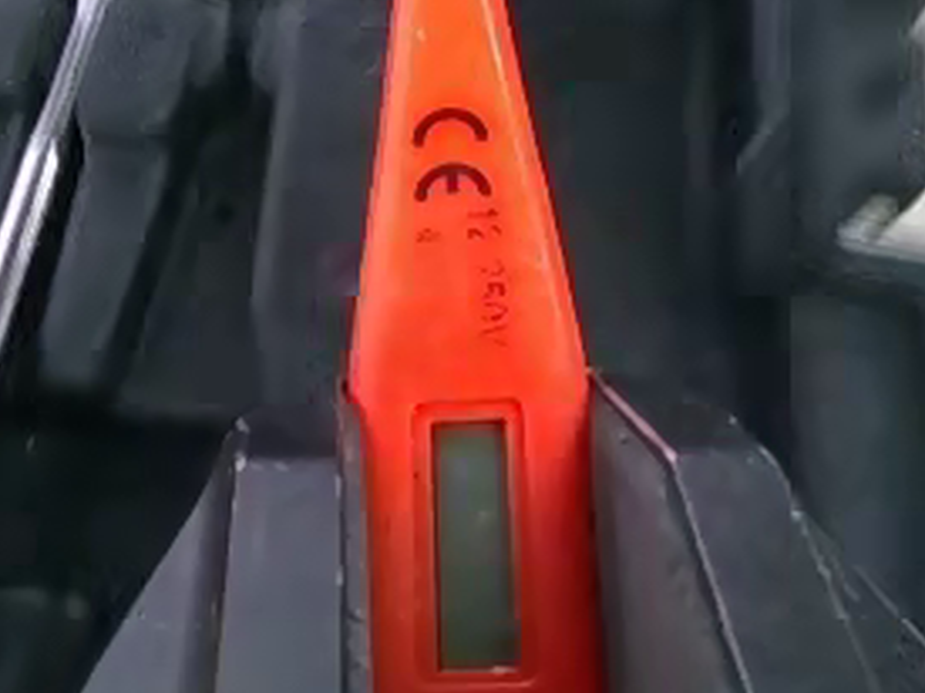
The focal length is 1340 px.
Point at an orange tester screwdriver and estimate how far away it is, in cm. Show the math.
Location: (462, 455)
Opposite edges: (355, 412), (587, 405)
Size in the image = √((587 − 355)² + (412 − 405)²) = 232 px
Actual size ≈ 1.6 cm
Depth = focal length × actual size ÷ size in the image = 1340 × 1.6 ÷ 232 = 9.2 cm
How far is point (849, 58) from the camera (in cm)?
14.3
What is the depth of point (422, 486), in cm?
8.8
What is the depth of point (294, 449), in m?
0.08
